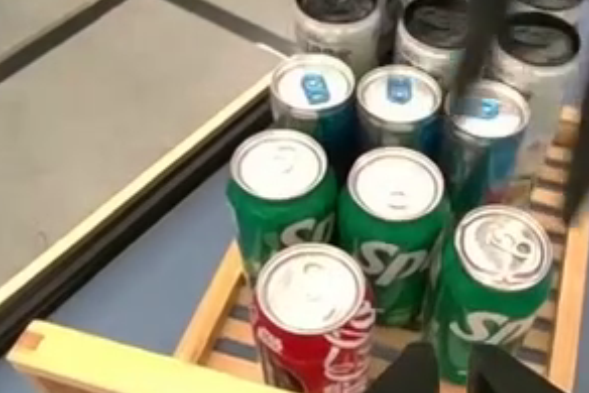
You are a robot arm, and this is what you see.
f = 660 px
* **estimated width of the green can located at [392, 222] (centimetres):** 6
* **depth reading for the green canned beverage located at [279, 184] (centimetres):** 37
